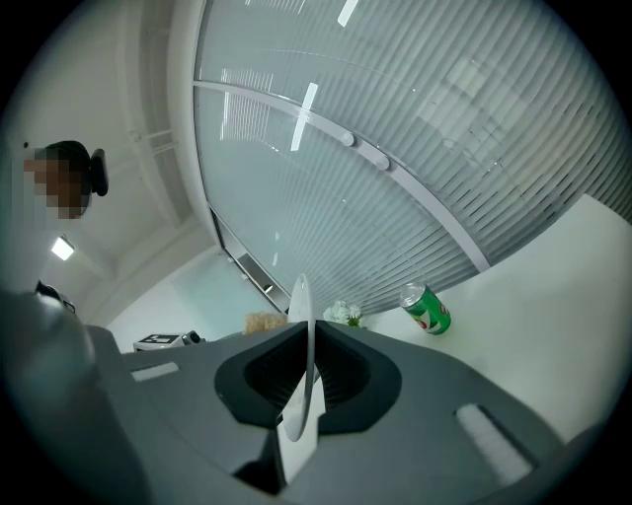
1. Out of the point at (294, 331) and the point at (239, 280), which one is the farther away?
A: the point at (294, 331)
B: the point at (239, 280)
B
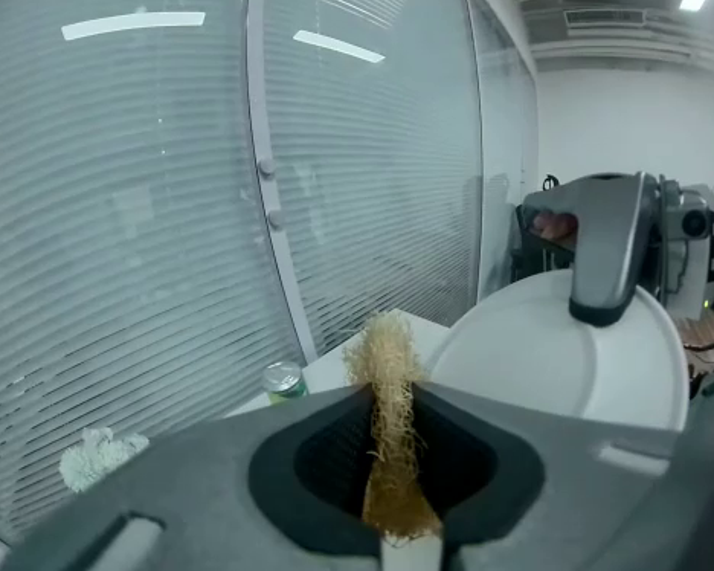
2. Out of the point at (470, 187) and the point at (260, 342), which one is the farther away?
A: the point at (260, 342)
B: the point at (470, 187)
B
